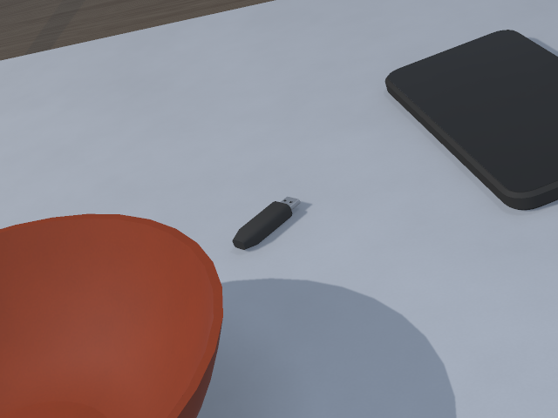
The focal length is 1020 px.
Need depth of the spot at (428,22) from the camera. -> Roughly 57.4 centimetres
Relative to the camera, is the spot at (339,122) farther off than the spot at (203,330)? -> Yes
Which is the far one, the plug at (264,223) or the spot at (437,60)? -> The spot at (437,60)
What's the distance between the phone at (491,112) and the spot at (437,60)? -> Roughly 7.1 centimetres
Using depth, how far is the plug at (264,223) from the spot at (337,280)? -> Roughly 5.2 centimetres
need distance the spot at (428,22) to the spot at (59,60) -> Roughly 26.8 centimetres
